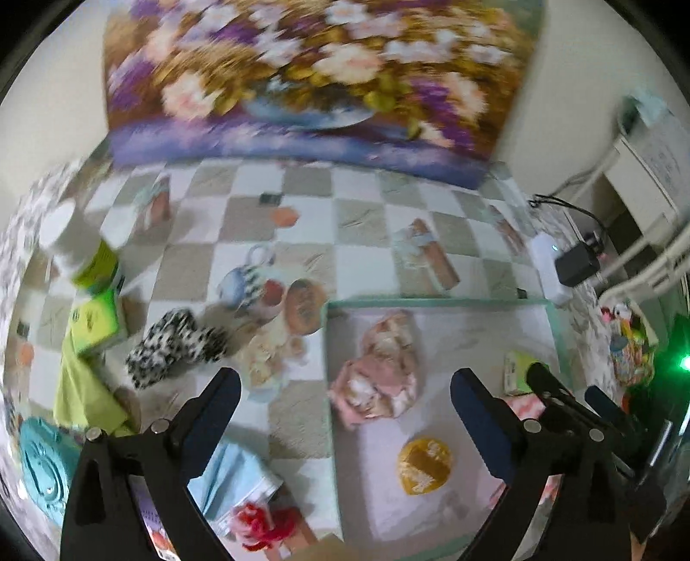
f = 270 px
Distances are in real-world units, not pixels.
(1) What's the straight distance from the point at 182,179 over to the point at 497,168?
Solution: Roughly 0.547 meters.
(2) Checking: how far is the point at 497,168 from my camera right now?
Solution: The depth is 0.419 meters.
(3) Who is nearer to the camera, the point at 504,141 or the point at 182,179?
Solution: It's the point at 182,179.
(4) Which is the more distant of the point at 426,95 and the point at 374,341?
Solution: The point at 426,95, by depth.
(5) How far does the camera sit from the point at 413,442?
Solution: 0.184 meters or so.
